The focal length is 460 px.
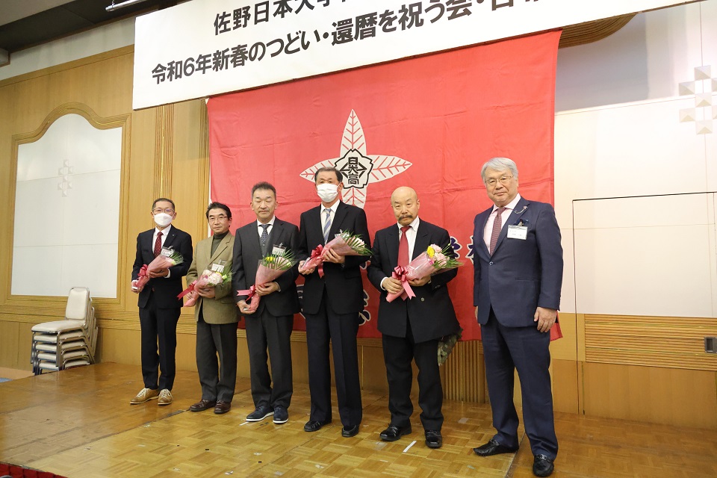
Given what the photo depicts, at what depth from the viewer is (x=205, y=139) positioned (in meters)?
5.09

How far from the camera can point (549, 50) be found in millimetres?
3025

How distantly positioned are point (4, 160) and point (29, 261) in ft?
5.25

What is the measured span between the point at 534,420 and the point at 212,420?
6.91 feet

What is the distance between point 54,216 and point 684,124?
7.02 m

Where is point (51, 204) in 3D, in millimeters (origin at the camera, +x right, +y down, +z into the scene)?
(-4140, -469, 6250)

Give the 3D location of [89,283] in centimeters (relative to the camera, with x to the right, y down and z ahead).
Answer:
(-337, 56, 582)

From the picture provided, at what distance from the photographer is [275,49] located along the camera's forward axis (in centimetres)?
381

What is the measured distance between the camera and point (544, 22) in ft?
9.54

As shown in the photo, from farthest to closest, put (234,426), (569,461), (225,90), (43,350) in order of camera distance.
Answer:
(43,350) → (225,90) → (234,426) → (569,461)

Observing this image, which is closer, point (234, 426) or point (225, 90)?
point (234, 426)

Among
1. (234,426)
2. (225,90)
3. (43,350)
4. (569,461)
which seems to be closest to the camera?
(569,461)

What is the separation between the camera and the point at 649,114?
3258mm

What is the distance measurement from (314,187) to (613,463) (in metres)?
2.77

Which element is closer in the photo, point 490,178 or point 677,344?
point 490,178

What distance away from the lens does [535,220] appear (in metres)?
2.42

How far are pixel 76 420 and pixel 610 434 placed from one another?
3639 mm

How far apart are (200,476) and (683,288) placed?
127 inches

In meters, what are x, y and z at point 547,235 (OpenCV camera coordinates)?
(0.97, -0.02, 2.38)

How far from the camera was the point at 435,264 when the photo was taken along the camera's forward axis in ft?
8.35

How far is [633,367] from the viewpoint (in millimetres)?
3223

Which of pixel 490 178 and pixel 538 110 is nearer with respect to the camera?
pixel 490 178

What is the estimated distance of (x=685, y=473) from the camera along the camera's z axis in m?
2.36
